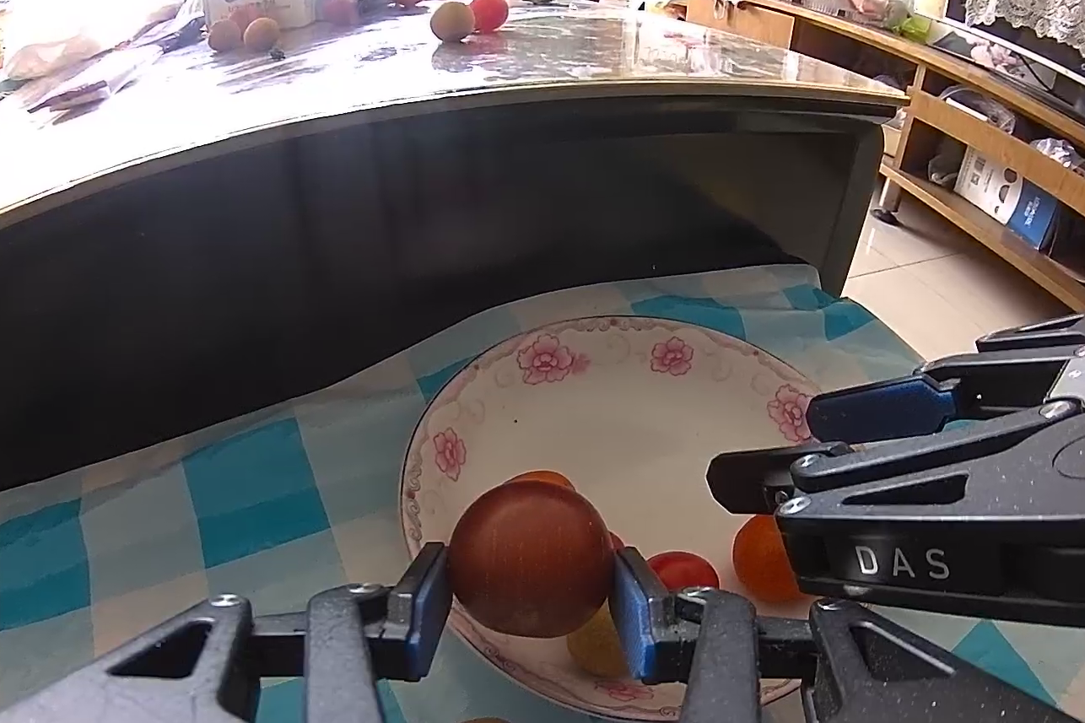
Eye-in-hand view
open gripper how much for the dark red plum?
roughly 3.7 centimetres
Which of the yellowish fruit and the dark red plum is the camera farther from?
the yellowish fruit
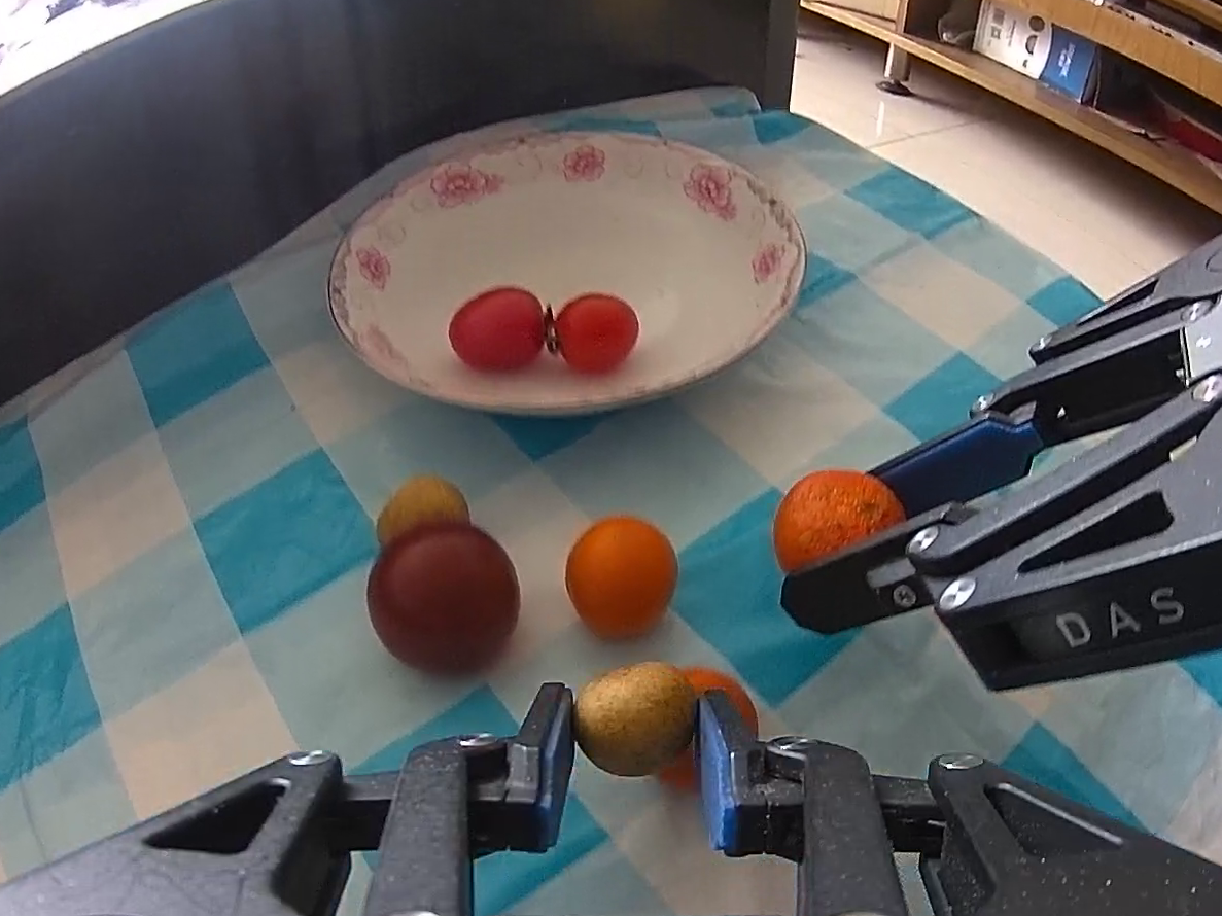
Which of the white flowered bowl and the small tan-brown fruit is the camera farther from?
the white flowered bowl
